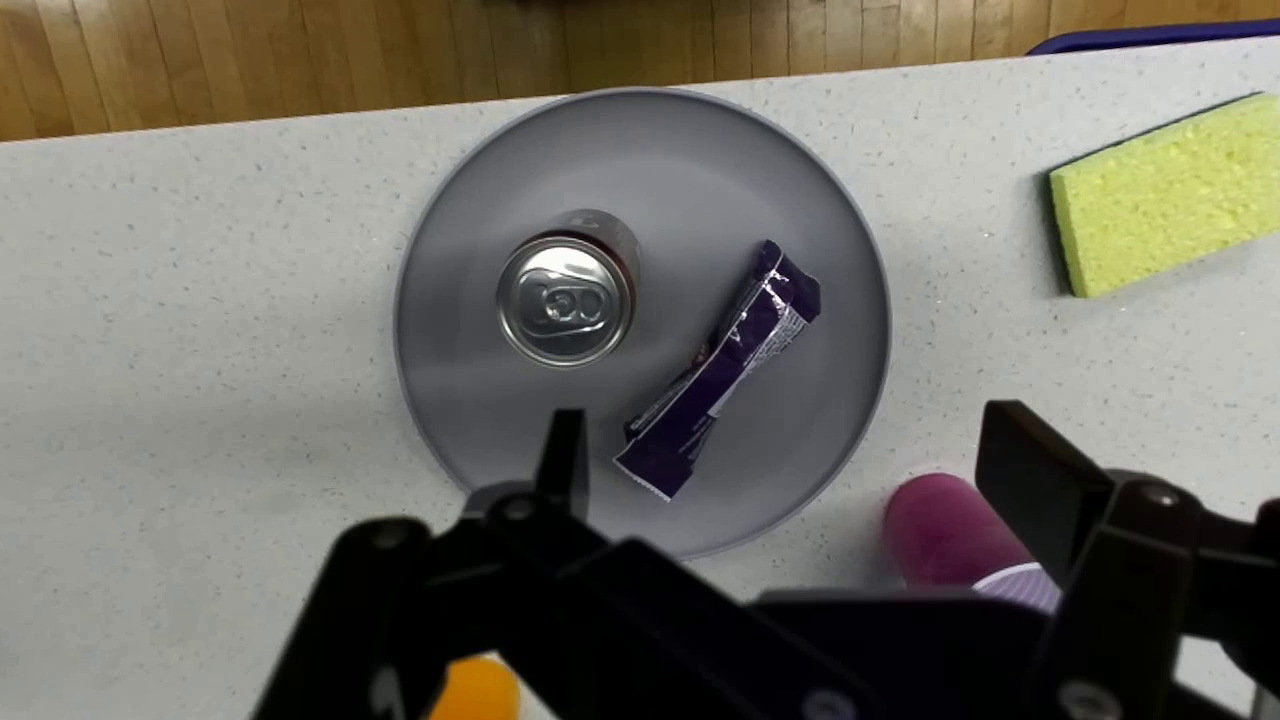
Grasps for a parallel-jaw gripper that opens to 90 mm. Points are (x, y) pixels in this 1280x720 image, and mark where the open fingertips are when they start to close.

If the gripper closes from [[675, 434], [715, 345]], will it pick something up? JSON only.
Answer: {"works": false, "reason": "too_narrow"}

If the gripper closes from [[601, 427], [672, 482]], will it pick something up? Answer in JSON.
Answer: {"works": false, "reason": "off_balance"}

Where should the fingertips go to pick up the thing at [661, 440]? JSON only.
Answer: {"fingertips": [[677, 341], [741, 387]]}

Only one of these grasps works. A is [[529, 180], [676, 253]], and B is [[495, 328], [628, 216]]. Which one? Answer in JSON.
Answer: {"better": "B", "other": "slips"}

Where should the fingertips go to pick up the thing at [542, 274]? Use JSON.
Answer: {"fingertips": [[489, 250], [651, 321]]}

